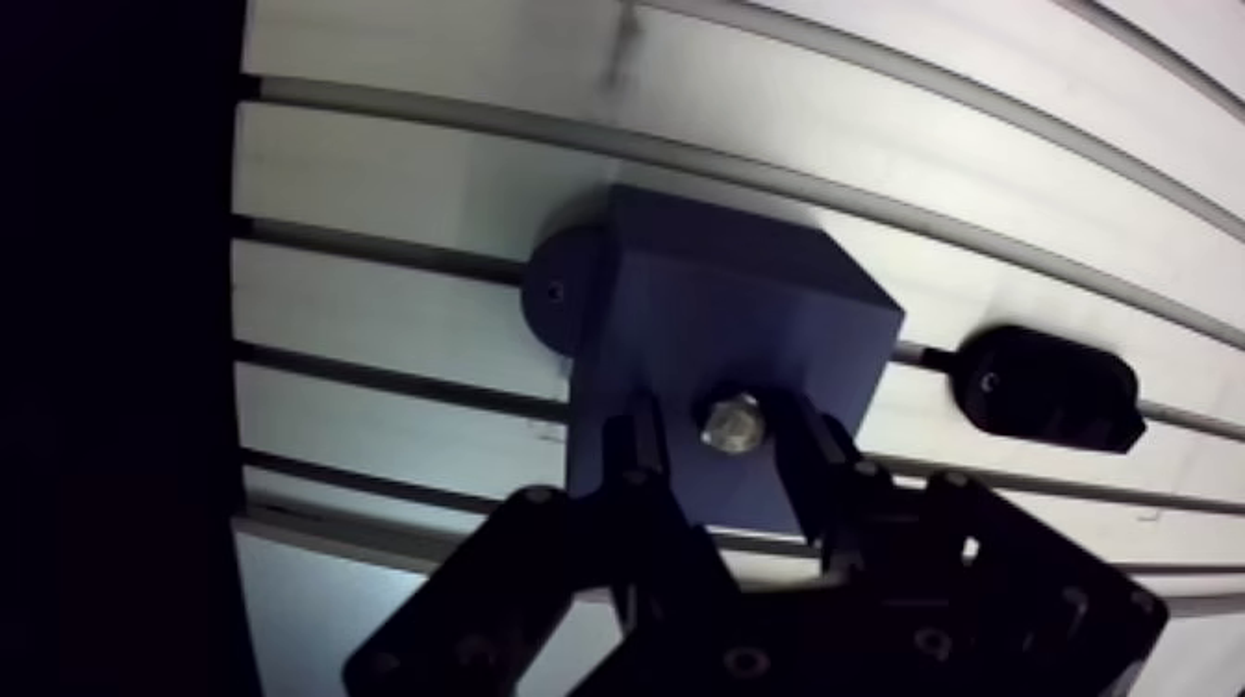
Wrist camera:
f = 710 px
Prompt: What's the bolt located at x=732, y=434's width in inches?
Response: 0.6 inches.

Prompt: What is the depth value of the bolt located at x=732, y=434 in inches?
Response: 6.9 inches.

